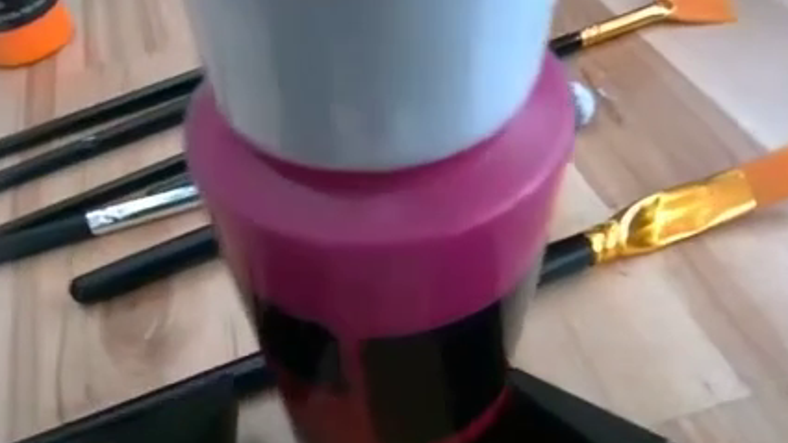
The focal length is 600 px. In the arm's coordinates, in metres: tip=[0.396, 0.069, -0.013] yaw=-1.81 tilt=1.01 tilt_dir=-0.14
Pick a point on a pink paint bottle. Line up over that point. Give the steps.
Pink paint bottle: pixel (377, 260)
Going straight down, the gripper lands at: (378, 395)
Offset right in the image ≈ 0.003 m
Offset up in the image ≈ -0.021 m, after correcting for the viewing angle (in raw pixels, the point is above the landing spot)
Image right, in the arm's axes = (cos(yaw), sin(yaw)) = (cos(-1.81), sin(-1.81)) = (-0.237, -0.972)
Image up, in the arm's axes = (-sin(yaw), cos(yaw)) = (0.972, -0.237)
Move = offset right * image right + offset up * image up = 0.003 * (-0.237, -0.972) + (-0.021) * (0.972, -0.237) = (-0.021, 0.002) m
Target = tip + move = (0.396, 0.069) + (-0.021, 0.002) = (0.375, 0.071) m
Distance to move = sqrt((-0.021)^2 + 0.002^2) = 0.021 m
Lined up to begin with (within 0.02 m)? 0.021 >= 0.02, so no
